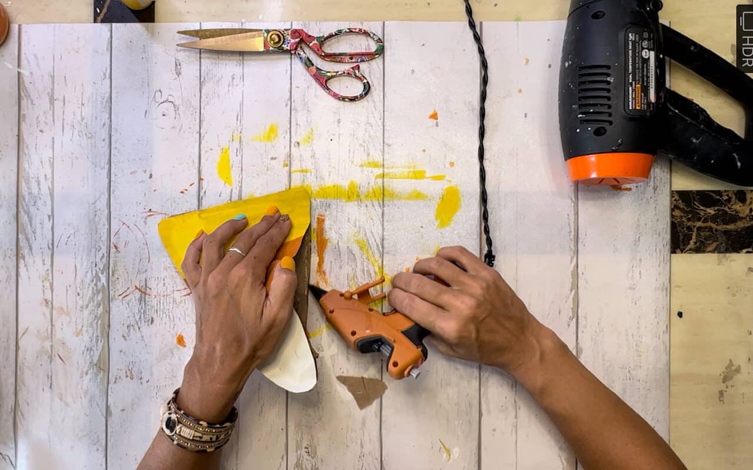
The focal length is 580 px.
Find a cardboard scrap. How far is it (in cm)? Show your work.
Location: (363, 389)
Endpoints: (337, 380), (383, 394)
Apparent span = sqrt((383 - 337)^2 + (394 - 380)^2) = 48 px
Actual span ≈ 5.5 cm
Depth = focal length * actual span / apparent span = 580 * 5.5 / 48 = 66.5 cm
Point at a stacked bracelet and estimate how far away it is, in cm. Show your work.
Location: (195, 427)
Endpoints: (162, 419), (230, 437)
Apparent span = sqrt((230 - 162)^2 + (437 - 419)^2) = 70 px
Actual span ≈ 7.1 cm
Depth = focal length * actual span / apparent span = 580 * 7.1 / 70 = 58.8 cm
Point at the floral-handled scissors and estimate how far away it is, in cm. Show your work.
Location: (293, 47)
Endpoints: (179, 31), (378, 56)
Apparent span = sqrt((378 - 179)^2 + (56 - 31)^2) = 201 px
Actual span ≈ 22.9 cm
Depth = focal length * actual span / apparent span = 580 * 22.9 / 201 = 66.1 cm
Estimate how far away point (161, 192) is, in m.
0.669
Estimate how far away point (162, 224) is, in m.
0.660
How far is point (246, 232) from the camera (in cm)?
63.4
